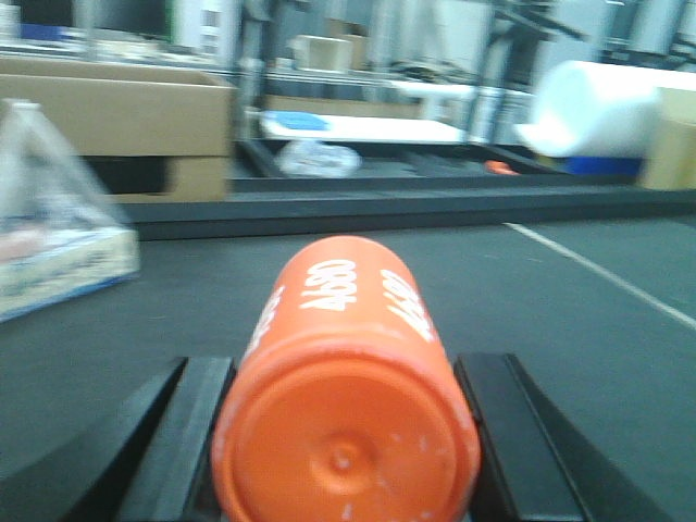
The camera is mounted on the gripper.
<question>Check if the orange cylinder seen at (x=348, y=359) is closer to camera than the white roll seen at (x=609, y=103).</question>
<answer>yep</answer>
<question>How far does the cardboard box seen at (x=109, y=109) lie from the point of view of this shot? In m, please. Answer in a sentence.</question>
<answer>The depth of the cardboard box seen at (x=109, y=109) is 0.924 metres.</answer>
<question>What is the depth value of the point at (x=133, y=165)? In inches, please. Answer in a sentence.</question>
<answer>From where the picture was taken, the point at (x=133, y=165) is about 38.8 inches away.</answer>
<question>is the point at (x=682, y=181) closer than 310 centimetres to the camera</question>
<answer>yep</answer>
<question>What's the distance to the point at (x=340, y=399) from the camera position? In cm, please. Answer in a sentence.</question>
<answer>The distance from the camera to the point at (x=340, y=399) is 9.4 centimetres.</answer>
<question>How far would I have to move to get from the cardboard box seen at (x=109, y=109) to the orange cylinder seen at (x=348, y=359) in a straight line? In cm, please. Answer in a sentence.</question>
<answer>From the cardboard box seen at (x=109, y=109) to the orange cylinder seen at (x=348, y=359) it is 94.7 centimetres.</answer>
